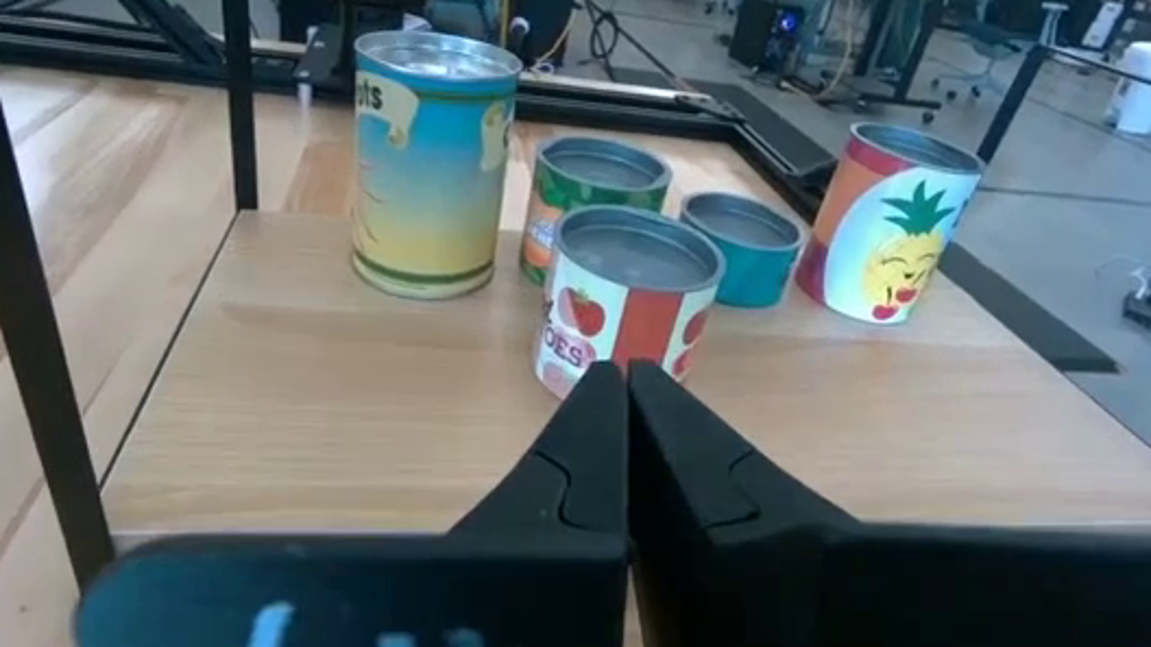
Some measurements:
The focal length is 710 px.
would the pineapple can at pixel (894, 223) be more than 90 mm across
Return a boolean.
False
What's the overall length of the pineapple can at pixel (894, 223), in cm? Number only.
10.0
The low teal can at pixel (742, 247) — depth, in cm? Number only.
33.2
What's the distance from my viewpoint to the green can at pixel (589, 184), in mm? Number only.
300
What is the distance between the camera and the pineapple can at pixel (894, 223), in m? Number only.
0.325
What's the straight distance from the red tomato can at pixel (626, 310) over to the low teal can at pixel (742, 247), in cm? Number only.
11.9
